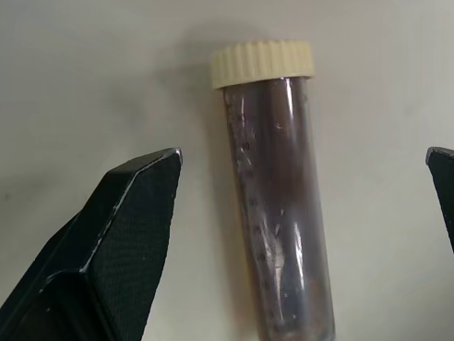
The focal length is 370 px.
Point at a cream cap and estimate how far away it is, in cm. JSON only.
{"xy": [249, 62], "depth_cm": 11.3}
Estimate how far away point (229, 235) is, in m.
0.135
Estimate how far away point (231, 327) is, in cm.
13.5
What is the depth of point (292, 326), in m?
0.119
